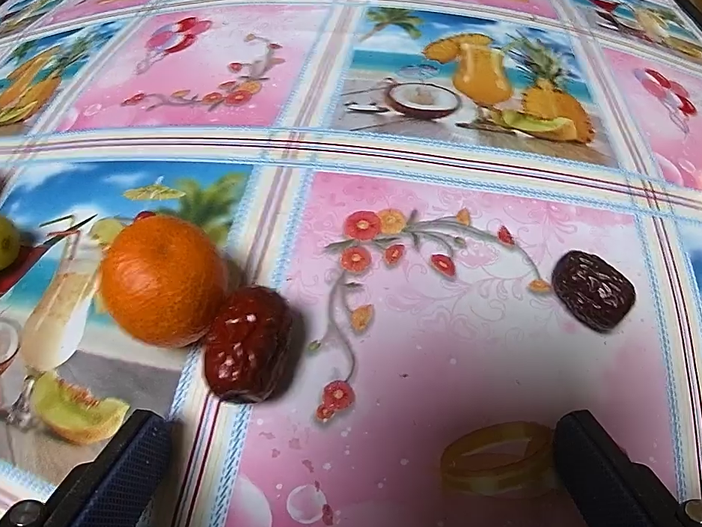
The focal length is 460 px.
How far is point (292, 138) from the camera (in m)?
0.176
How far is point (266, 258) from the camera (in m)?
0.145
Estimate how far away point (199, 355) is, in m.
0.126
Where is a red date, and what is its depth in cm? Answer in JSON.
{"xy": [248, 344], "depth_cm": 10.8}
